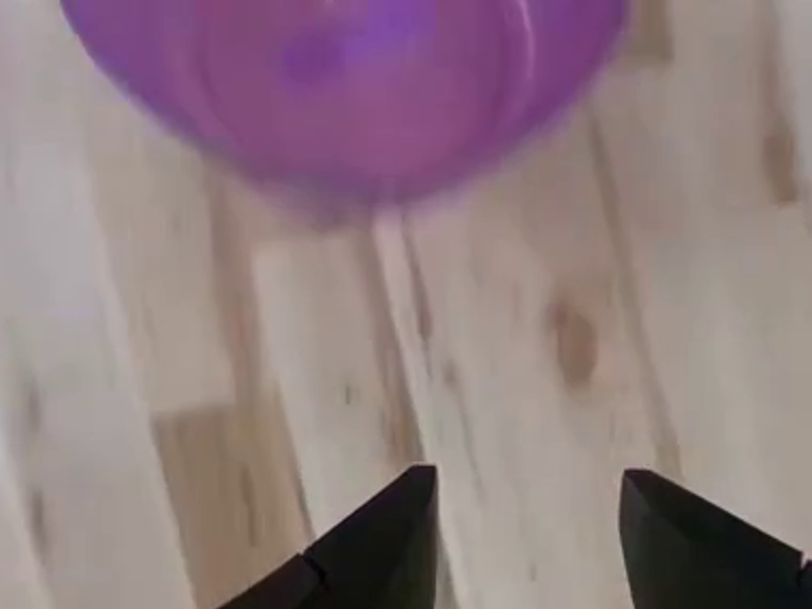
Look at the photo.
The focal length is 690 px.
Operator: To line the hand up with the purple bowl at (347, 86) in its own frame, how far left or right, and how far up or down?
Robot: You'd move 5.7 centimeters to the left and 7.4 centimeters up.
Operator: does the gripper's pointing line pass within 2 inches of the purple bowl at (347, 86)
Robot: no
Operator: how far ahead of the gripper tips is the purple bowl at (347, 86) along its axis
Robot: Looks like 17.4 centimeters.
